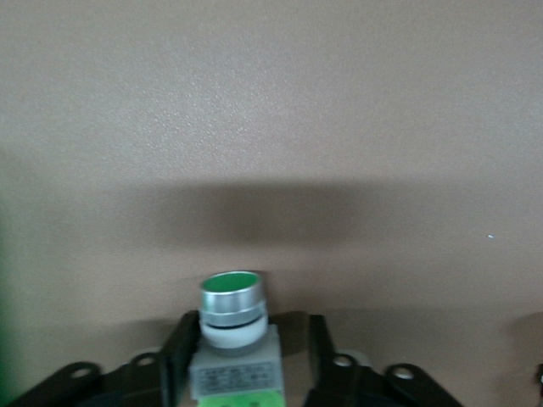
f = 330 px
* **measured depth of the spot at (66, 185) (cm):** 14.5
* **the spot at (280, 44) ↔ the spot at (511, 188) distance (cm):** 13.0
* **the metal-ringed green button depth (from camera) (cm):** 13.1
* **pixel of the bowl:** Not found.
